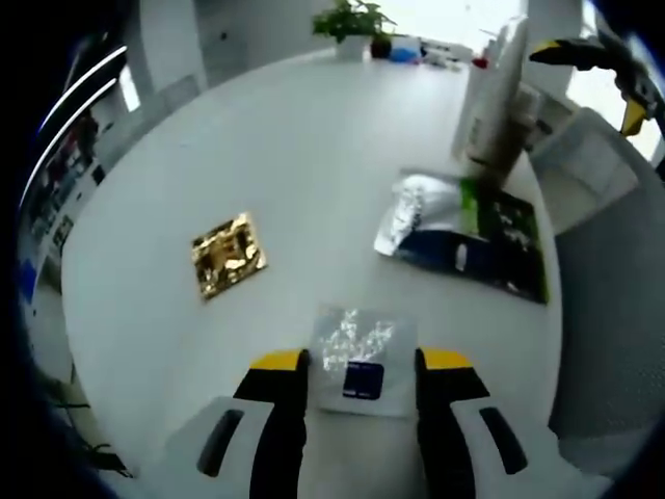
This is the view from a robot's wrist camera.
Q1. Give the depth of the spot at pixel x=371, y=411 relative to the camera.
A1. roughly 4.0 inches

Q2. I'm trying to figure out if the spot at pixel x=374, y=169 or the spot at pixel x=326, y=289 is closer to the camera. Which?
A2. the spot at pixel x=326, y=289

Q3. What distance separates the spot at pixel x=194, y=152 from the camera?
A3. roughly 10.5 inches

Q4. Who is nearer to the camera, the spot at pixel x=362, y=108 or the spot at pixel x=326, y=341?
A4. the spot at pixel x=326, y=341

